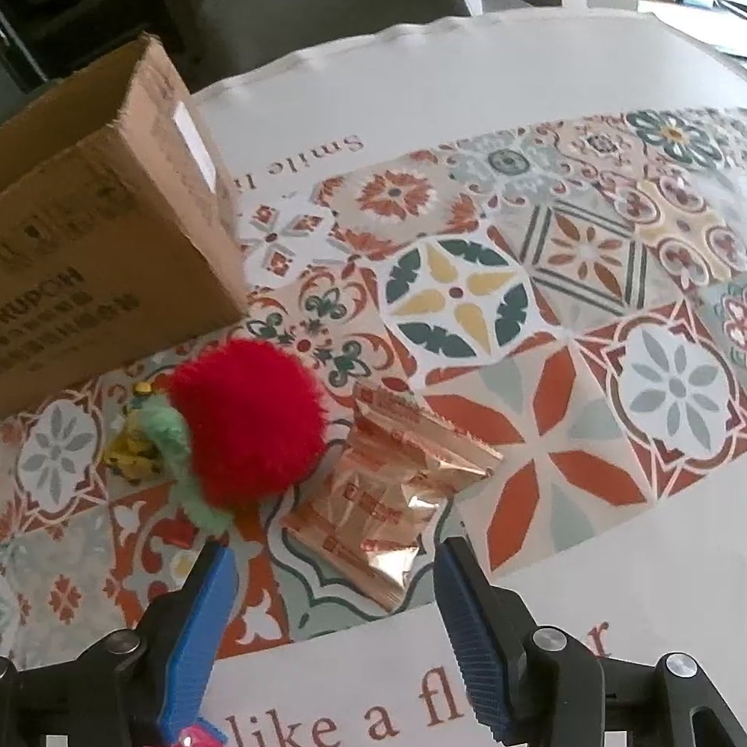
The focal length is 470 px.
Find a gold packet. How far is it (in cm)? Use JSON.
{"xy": [403, 462], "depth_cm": 18.6}
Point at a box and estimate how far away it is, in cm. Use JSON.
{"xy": [103, 252], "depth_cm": 19.9}
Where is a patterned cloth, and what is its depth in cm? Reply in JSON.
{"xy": [623, 300], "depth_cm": 22.6}
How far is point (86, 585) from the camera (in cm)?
23.8
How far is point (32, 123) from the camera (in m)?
0.227
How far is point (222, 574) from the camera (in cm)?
10.5
